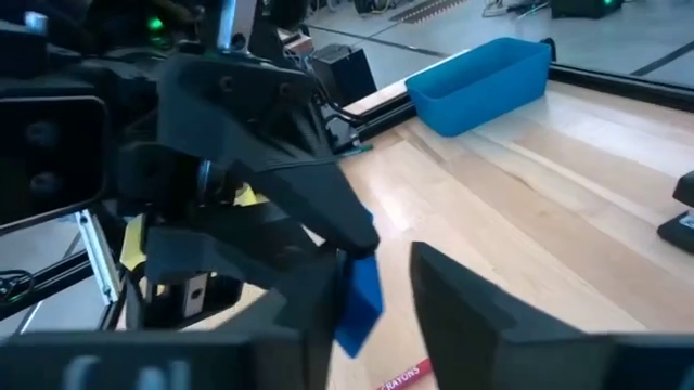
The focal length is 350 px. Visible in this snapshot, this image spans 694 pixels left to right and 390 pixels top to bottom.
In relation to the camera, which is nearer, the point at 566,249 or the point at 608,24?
the point at 566,249

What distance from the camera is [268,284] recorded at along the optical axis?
0.417 ft

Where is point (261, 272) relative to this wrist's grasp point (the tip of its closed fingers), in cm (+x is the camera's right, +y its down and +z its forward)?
(-4.1, 1.0, 1.8)

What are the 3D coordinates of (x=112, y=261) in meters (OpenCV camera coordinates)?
(-0.357, 0.105, 0.531)

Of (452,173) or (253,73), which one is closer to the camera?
(253,73)

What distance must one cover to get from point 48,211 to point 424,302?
0.419 ft

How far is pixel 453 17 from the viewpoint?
4078mm

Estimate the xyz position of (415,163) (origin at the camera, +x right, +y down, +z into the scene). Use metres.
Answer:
(0.099, -0.043, 0.499)

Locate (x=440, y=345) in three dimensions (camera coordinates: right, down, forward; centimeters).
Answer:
(2.2, 3.5, 8.0)

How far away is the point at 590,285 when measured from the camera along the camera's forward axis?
27.1cm

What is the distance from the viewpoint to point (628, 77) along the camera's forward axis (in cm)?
44.2

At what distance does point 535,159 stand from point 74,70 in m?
0.431

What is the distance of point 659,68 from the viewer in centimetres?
191.0

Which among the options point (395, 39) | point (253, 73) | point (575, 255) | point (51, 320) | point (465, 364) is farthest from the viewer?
point (395, 39)

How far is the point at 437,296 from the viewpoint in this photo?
0.267 feet

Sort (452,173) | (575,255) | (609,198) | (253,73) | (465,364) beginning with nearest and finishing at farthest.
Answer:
1. (465,364)
2. (253,73)
3. (575,255)
4. (609,198)
5. (452,173)

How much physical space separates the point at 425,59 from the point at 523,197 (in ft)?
10.537

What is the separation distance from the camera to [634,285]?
25.9 centimetres

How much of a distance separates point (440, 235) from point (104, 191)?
308 millimetres

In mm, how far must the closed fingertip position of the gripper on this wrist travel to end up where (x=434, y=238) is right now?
277

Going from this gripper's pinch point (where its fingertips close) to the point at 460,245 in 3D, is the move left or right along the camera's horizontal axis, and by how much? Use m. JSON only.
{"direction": "right", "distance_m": 0.104}

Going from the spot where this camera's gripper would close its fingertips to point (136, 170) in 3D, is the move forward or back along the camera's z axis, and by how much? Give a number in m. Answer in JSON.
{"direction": "forward", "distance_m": 0.026}

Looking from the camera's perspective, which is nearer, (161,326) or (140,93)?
(140,93)

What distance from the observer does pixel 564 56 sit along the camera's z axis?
2.454 metres

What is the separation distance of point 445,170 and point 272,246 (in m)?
0.368

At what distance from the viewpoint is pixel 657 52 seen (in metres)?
2.054

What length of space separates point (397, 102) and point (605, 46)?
2527 mm
